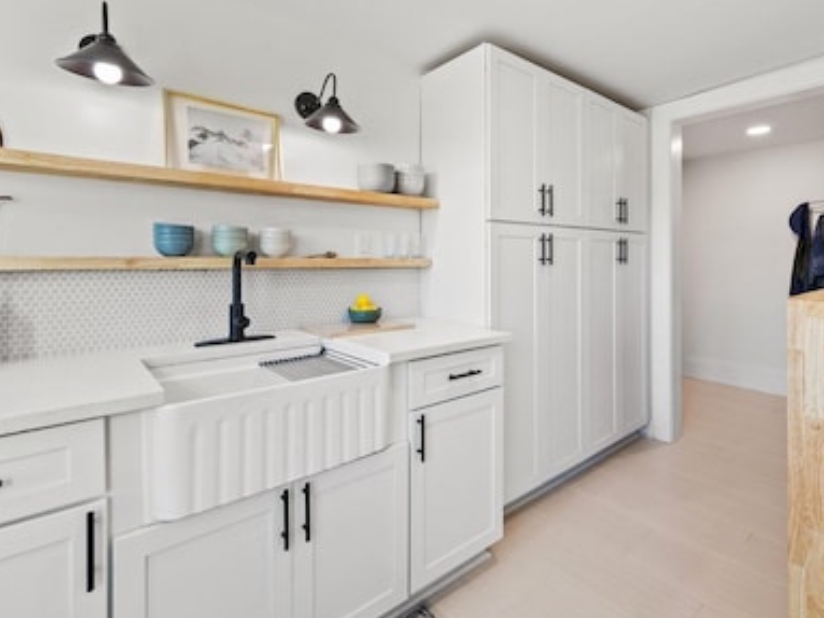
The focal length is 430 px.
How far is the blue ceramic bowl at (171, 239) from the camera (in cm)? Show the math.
Opposite edges: (152, 239), (195, 239)
Real span ≈ 15.6 cm
Span in the image = 195 − 152 = 43 px
Distance = focal length × real span ÷ span in the image = 430 × 15.6 ÷ 43 = 156.0 cm
